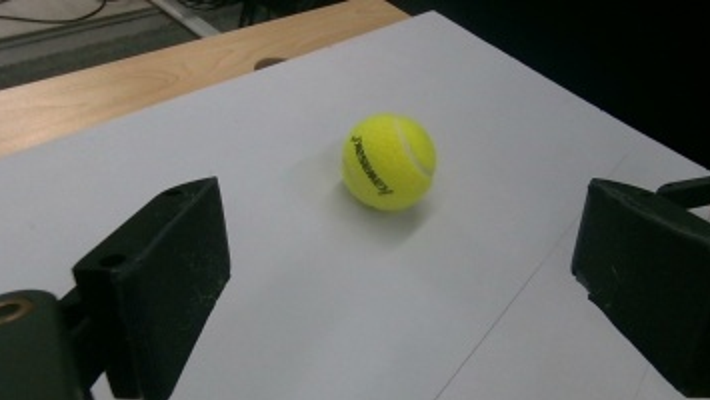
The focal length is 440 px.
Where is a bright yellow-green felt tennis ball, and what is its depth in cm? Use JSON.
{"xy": [391, 151], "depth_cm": 27.6}
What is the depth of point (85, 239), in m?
0.26
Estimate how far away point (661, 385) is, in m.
0.28
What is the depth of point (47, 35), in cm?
149.4
